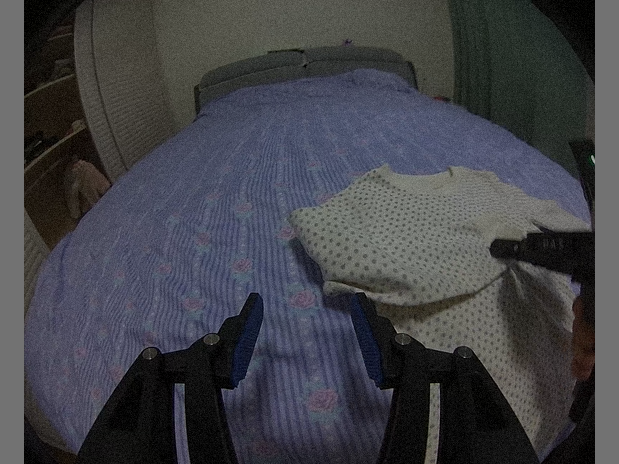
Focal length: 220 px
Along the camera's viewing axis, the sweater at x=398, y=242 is 19.9 centimetres out.
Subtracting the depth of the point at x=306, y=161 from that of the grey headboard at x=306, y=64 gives 101.2 centimetres.
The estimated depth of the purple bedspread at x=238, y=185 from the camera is 31.8 centimetres.
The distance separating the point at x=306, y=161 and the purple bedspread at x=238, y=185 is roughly 11.7 centimetres.
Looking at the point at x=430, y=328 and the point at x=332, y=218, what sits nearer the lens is the point at x=430, y=328.
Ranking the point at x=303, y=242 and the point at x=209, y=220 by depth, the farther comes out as the point at x=209, y=220.
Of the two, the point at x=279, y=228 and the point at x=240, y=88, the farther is the point at x=240, y=88.
